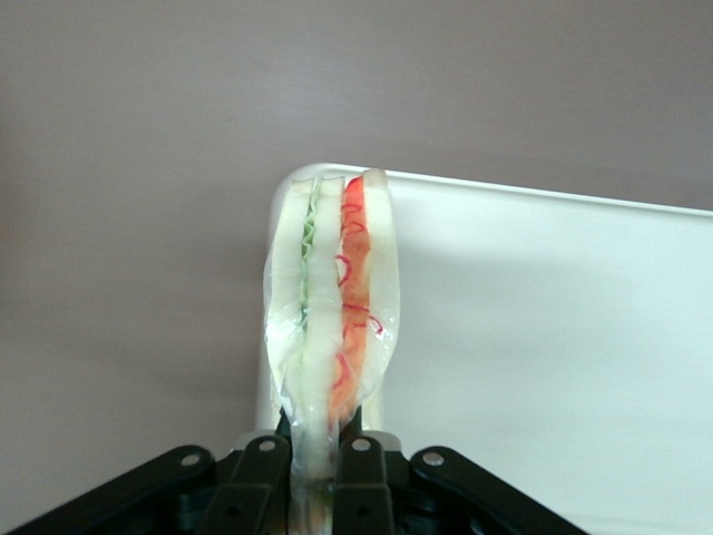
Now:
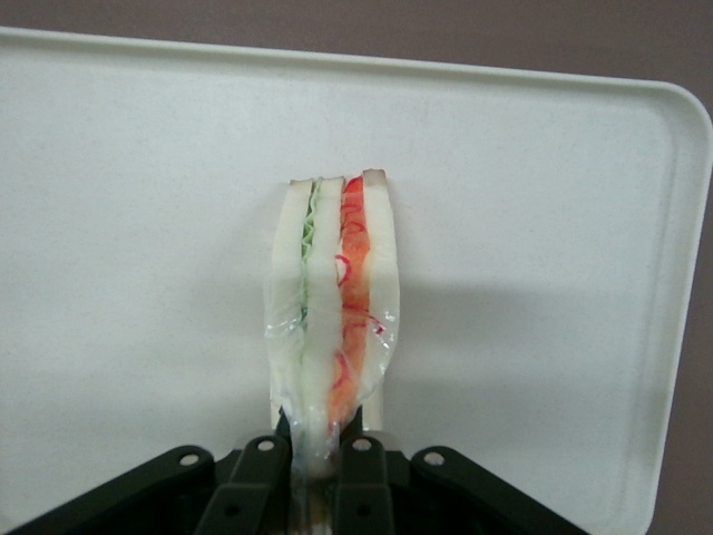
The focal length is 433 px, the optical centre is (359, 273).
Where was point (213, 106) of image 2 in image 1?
[479, 219]
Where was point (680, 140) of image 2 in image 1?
out of view
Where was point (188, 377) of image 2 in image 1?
[430, 400]
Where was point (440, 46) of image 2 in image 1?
[647, 185]
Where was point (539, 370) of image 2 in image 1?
[679, 415]
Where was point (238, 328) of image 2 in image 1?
[471, 370]
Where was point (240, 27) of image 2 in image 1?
[506, 165]
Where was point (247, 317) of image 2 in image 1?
[478, 363]
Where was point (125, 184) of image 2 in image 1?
[410, 268]
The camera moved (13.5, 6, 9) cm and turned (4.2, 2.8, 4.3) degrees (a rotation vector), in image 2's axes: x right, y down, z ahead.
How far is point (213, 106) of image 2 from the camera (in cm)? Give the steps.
In image 1: (479, 219)
Lens distortion: small
Corrected for the turn = (479, 219) rotated by (-4.2, -2.8, -4.3) degrees = (453, 244)
Parallax in x = 453 − 213 = 240 px
Pixels from centre = 453 − 359 = 94 px
Depth = (focal length × move right − pixels from centre × move ahead) / parallax = (433 × 13.5 − 94 × 9) / 240 = (5845.5 − 846) / 240 = 4999.5 / 240 = 20.8 cm
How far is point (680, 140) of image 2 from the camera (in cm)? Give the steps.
In image 1: out of view, so can't triangulate
Depth by eye ≈ 22.4 cm
